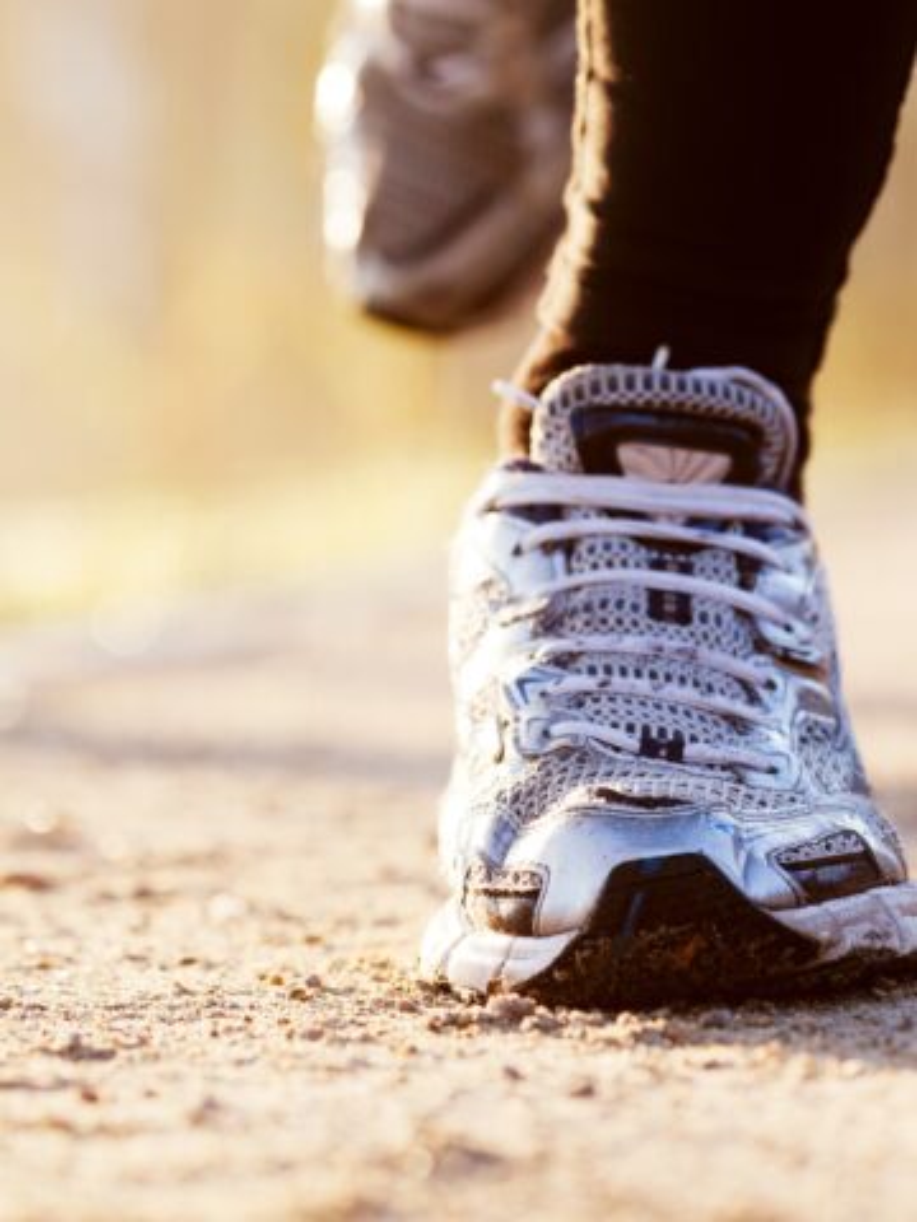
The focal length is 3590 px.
Find the depth of the shoe tongue.
36.6 in
What depth would a depth sensor at the camera report for the shoe logo?
36.7 in
Measure how far the shoe logo at pixel (673, 464) and the shoe tongue at pixel (666, 426) are from each other.
0.4 in
